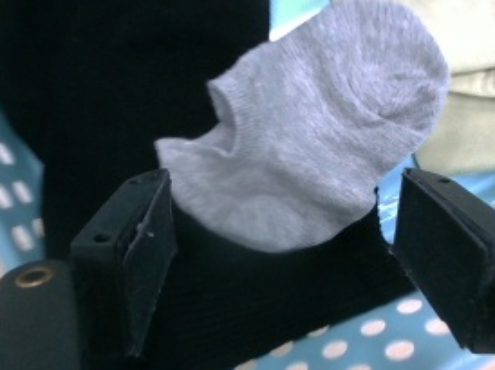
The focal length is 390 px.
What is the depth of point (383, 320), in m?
0.132
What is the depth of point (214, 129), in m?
0.161
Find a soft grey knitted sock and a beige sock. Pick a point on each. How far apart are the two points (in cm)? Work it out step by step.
Soft grey knitted sock: at (327, 98), depth ~ 17.2 cm
Beige sock: at (494, 136), depth ~ 18.0 cm
Difference in the image plane ~ 8.0 cm
Depth difference = 18.0 - 17.2 = 0.8 cm
Total distance = sqrt(difference in the image plane**2 + depth difference**2) = sqrt(8.0**2 + 0.8**2) = 8.0 cm
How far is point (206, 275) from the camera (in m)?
0.156
